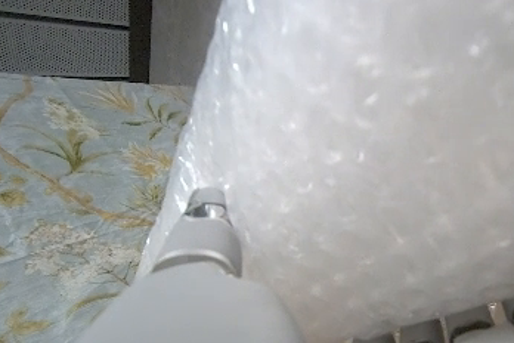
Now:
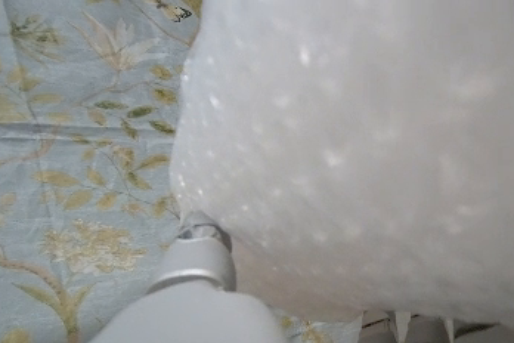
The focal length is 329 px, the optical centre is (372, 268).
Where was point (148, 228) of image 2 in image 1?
out of view
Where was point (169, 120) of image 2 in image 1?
out of view
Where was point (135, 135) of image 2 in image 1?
out of view
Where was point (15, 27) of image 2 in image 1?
out of view
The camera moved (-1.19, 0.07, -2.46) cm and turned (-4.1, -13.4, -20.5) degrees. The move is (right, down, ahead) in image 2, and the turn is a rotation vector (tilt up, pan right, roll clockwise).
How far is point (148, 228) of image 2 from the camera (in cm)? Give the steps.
Match in image 1: out of view, so can't triangulate
Estimated depth ≈ 44.4 cm
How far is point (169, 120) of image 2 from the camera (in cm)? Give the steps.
Match in image 1: out of view, so can't triangulate
Estimated depth ≈ 53.0 cm
